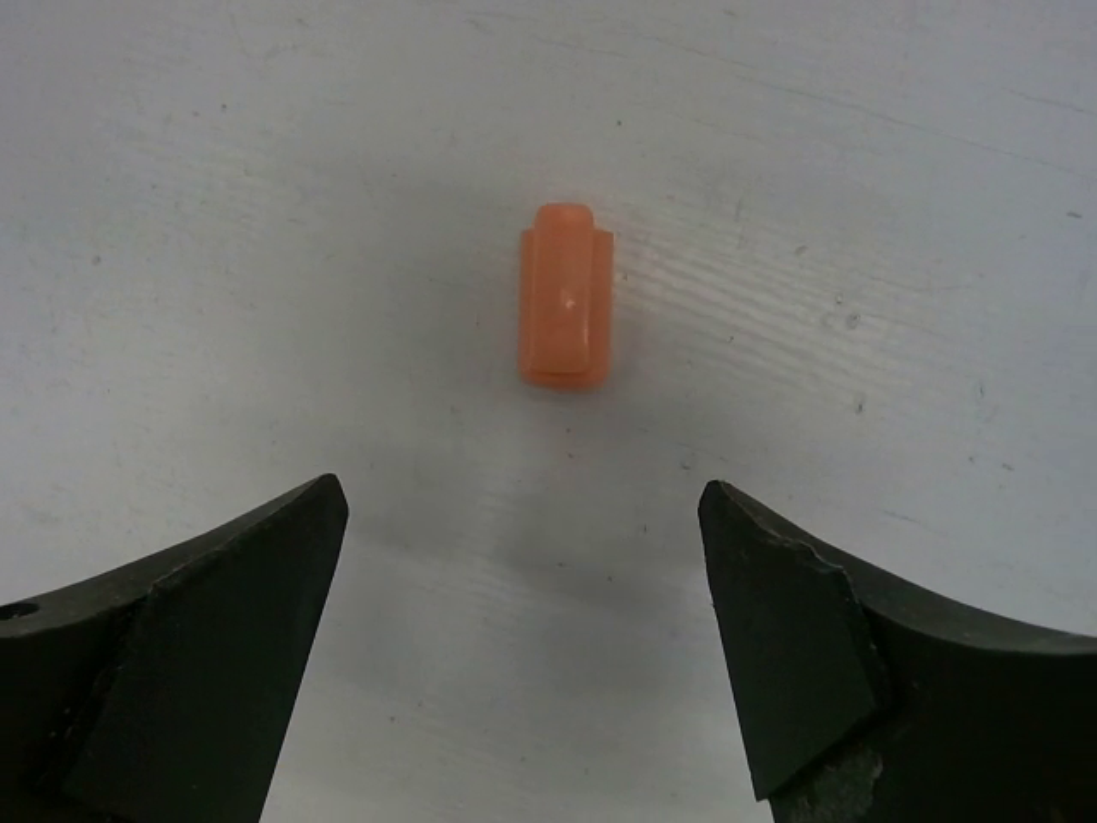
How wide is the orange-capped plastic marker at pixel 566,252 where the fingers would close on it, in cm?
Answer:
2.2 cm
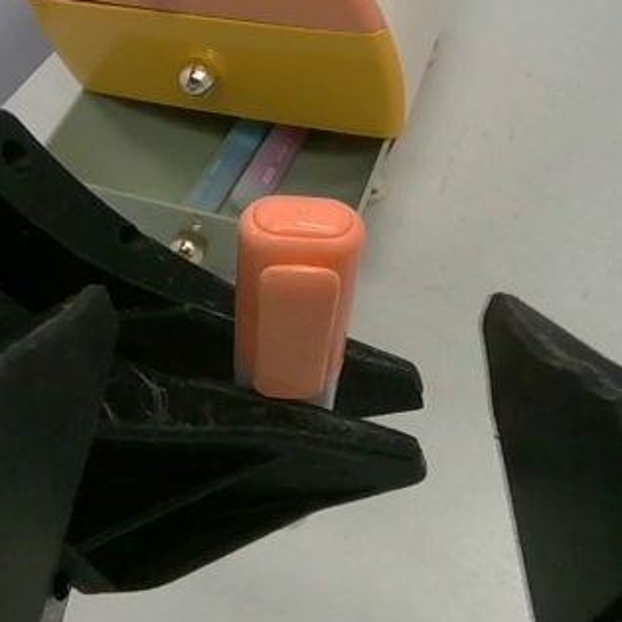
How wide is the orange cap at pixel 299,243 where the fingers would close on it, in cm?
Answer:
2.2 cm
